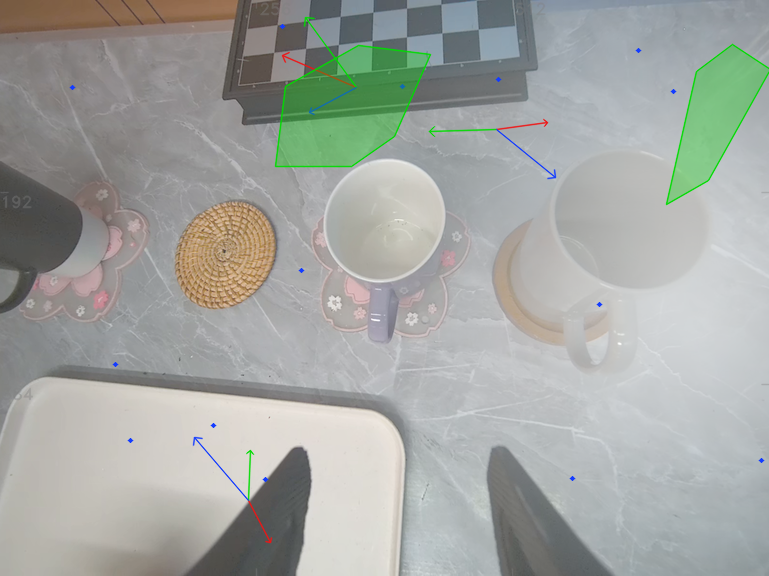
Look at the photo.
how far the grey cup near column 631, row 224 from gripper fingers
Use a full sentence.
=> From the fingertips, the distance to the grey cup near column 631, row 224 comes to 22.1 cm.
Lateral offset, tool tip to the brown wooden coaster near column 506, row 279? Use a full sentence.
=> The side offset from the fingertips to the brown wooden coaster near column 506, row 279 works out to 9.8 cm right.
